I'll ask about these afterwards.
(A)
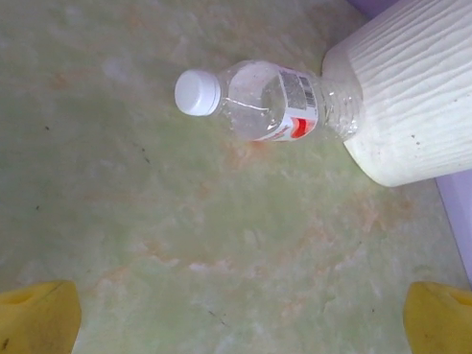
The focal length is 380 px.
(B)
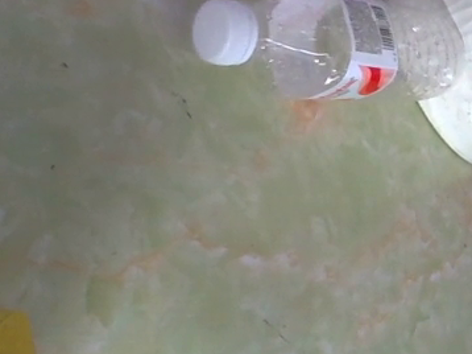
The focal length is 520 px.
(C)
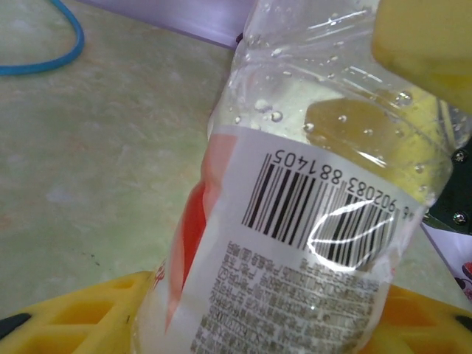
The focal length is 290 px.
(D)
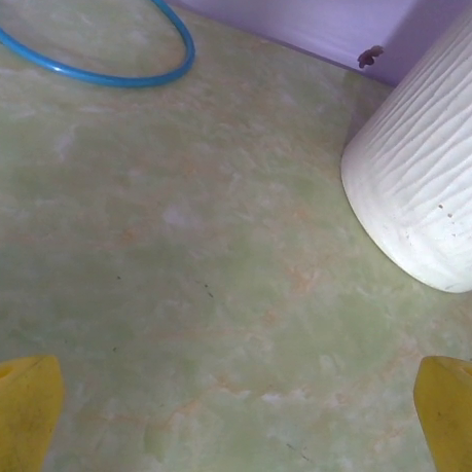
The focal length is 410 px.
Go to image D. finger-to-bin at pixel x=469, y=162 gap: 29 cm
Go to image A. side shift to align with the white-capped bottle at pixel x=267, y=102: Right: 2 cm
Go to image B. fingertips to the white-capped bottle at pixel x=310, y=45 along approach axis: 21 cm
